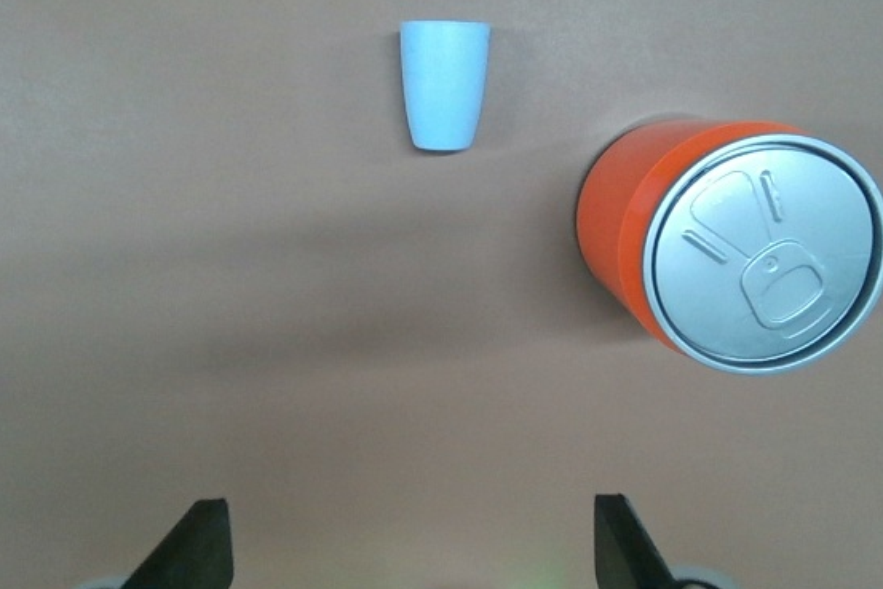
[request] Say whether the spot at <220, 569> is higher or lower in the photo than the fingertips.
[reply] The spot at <220, 569> is lower in the photo.
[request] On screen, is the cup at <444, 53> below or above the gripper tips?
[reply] In the photo, the cup at <444, 53> is above the gripper tips.
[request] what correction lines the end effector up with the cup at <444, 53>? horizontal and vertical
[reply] Shift it 6 mm right and 206 mm up.
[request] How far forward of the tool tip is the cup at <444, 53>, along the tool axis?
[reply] 374 mm ahead.
